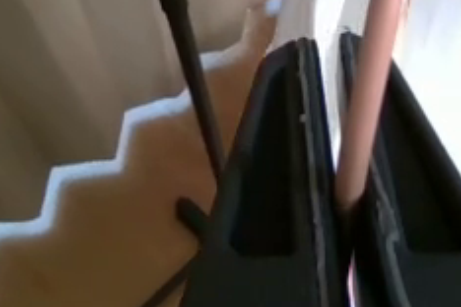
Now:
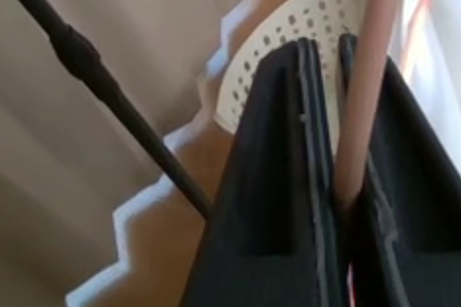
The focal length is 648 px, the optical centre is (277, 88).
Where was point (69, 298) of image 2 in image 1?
[55, 171]
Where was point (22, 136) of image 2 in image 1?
[72, 5]
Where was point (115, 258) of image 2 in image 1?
[112, 155]
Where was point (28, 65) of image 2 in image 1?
out of view
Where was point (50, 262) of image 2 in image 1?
[55, 130]
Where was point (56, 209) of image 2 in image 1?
[74, 86]
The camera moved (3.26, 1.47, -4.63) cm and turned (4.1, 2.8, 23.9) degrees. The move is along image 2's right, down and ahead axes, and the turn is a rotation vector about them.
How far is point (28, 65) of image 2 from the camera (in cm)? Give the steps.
Match in image 1: out of view, so can't triangulate
Depth ≈ 111.7 cm
